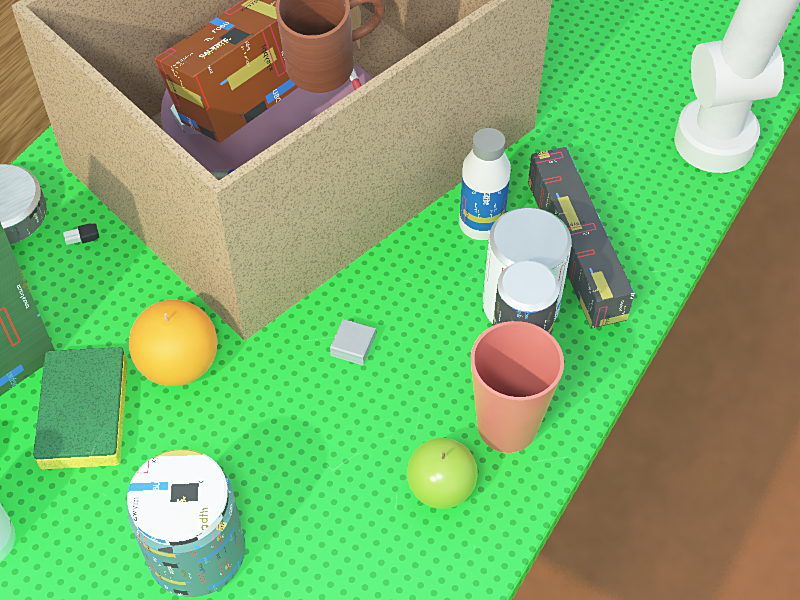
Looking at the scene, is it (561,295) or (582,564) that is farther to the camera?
(582,564)

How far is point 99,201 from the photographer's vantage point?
1.273 metres

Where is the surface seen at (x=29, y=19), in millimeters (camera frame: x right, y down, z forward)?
(-332, -251, 1110)

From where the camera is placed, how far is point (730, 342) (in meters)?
2.080

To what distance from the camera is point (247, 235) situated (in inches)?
41.95

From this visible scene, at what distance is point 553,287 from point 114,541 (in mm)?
433

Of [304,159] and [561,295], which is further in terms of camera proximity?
[561,295]

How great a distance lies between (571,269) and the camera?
3.945 ft

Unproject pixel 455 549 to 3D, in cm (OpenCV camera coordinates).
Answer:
(4.7, 21.3, 105.6)

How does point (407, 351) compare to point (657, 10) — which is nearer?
point (407, 351)

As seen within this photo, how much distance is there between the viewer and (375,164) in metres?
1.143

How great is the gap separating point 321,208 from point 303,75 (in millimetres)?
125

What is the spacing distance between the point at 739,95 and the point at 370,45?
42.1 centimetres

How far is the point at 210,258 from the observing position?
1.107 metres

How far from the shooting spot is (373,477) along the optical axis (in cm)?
109.5

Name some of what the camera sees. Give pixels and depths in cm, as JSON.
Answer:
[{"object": "cup", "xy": [514, 373], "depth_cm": 110.3}]

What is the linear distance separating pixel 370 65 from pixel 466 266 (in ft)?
0.961

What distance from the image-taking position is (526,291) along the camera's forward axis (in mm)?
1046
